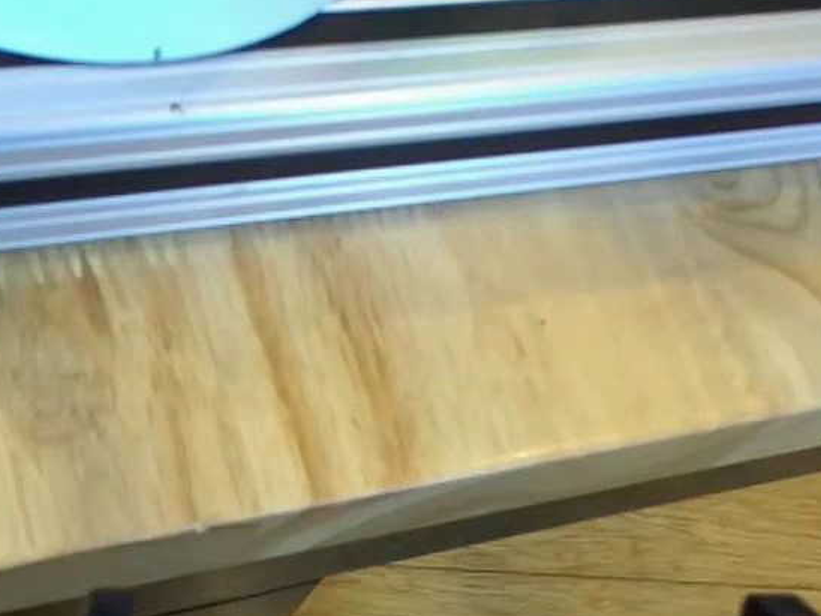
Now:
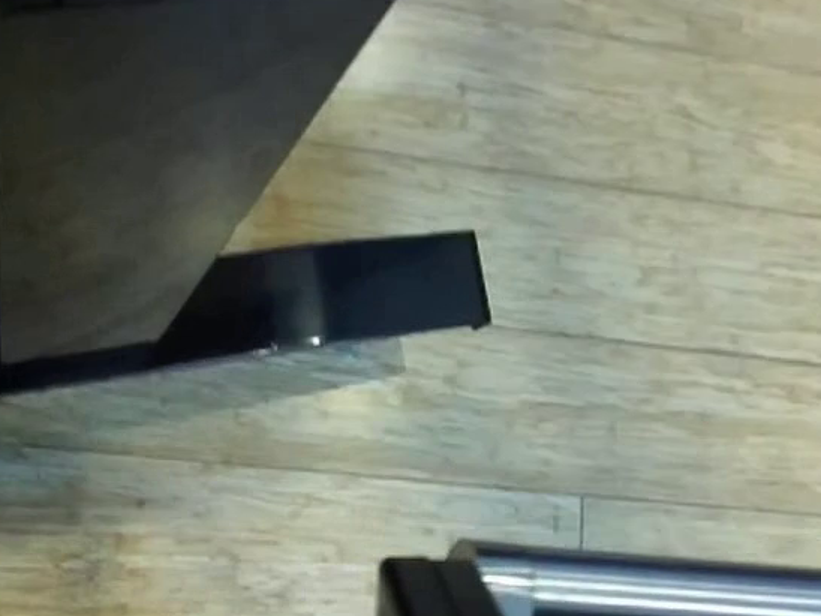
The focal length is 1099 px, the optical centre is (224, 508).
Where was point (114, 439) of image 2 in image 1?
out of view
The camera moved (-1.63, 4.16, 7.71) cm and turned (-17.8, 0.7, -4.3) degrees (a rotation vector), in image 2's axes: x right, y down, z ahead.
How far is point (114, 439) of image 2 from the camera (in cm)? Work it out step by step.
In image 1: out of view, so can't triangulate
Estimated depth ≈ 86.2 cm
